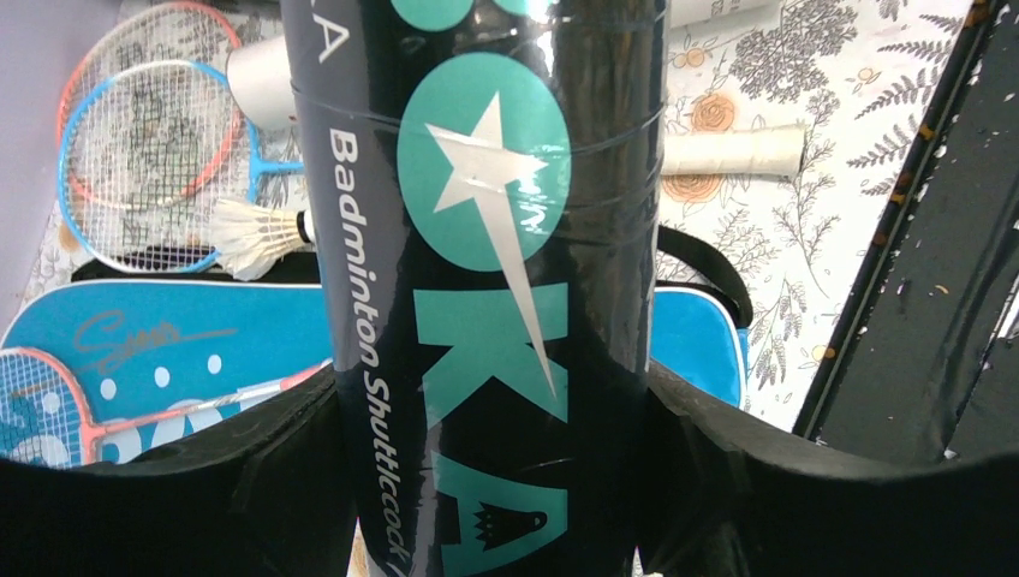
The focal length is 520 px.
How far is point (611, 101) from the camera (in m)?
0.071
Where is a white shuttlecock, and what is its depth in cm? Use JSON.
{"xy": [256, 235], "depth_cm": 40.0}
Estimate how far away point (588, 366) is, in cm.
8.4
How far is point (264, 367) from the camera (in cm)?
42.2
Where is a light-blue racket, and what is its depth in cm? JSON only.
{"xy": [160, 147], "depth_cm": 48.3}
